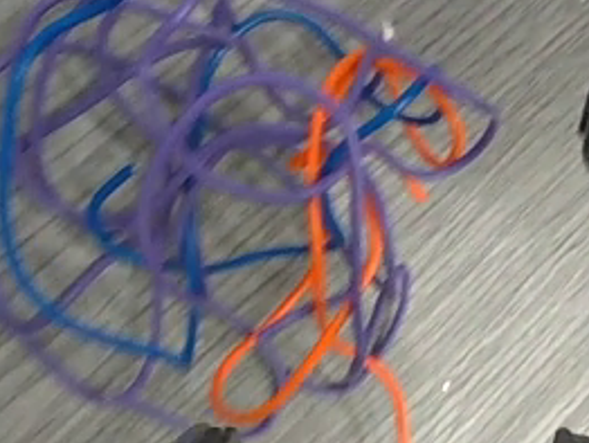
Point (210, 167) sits 6.8 in from the camera.
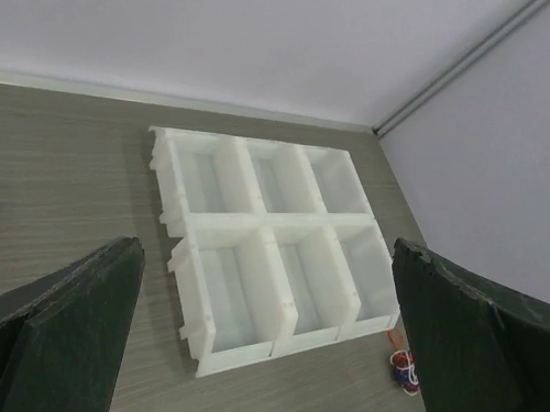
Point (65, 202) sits 21.5 in from the camera.
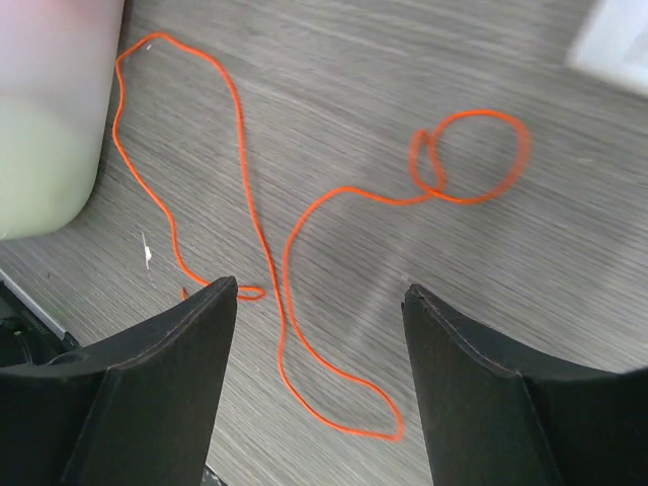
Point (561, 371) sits 2.7 in from the camera.
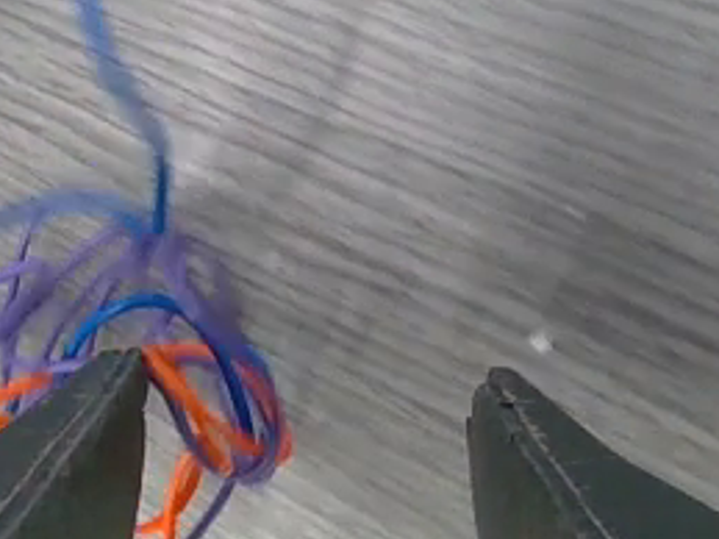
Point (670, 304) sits 5.9 in from the camera.
